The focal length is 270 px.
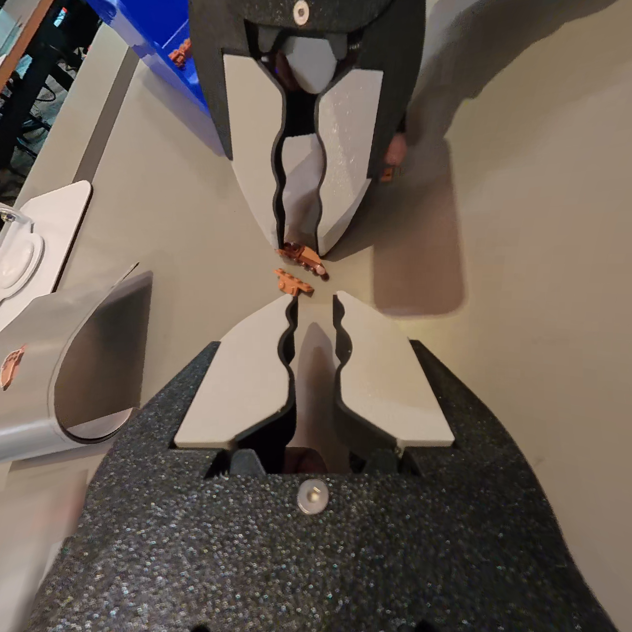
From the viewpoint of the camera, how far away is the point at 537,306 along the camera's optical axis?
126 millimetres

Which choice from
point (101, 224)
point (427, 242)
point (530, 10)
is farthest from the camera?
point (101, 224)

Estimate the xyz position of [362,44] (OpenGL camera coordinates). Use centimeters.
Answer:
(1.9, 10.7, -10.5)

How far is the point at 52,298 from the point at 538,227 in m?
0.367

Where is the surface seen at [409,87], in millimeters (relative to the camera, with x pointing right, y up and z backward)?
(39, 96, -111)

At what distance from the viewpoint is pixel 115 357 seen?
0.221 meters

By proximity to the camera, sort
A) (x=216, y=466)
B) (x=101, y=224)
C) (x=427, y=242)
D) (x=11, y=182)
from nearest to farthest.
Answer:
(x=216, y=466), (x=427, y=242), (x=101, y=224), (x=11, y=182)

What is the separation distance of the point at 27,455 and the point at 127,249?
0.181 meters

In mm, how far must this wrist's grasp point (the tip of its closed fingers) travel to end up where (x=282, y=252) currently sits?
58

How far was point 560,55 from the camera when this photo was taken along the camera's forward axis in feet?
0.526

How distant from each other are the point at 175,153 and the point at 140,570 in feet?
1.137

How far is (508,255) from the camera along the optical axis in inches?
5.42

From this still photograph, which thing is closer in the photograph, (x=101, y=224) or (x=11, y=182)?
(x=101, y=224)

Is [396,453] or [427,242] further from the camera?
[427,242]

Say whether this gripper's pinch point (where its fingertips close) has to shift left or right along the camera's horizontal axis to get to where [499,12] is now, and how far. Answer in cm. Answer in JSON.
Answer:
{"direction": "right", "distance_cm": 12.9}

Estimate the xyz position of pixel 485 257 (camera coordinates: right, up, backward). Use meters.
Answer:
(0.090, 0.031, -0.141)

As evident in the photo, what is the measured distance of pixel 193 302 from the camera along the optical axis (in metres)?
0.208

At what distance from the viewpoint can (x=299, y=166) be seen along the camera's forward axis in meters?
0.212

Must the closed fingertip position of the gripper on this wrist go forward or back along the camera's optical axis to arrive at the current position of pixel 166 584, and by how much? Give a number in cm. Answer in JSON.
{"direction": "back", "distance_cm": 10.4}

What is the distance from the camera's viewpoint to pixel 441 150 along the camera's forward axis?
170 mm

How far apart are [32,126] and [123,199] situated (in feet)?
13.627

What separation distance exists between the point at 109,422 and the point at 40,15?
2222 millimetres

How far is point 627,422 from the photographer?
10.4cm

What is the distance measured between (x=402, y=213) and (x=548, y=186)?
7.4cm

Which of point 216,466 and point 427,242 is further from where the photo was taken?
point 427,242

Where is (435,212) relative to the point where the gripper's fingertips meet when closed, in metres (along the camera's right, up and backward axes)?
(0.072, 0.053, -0.015)

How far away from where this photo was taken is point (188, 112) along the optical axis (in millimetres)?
300
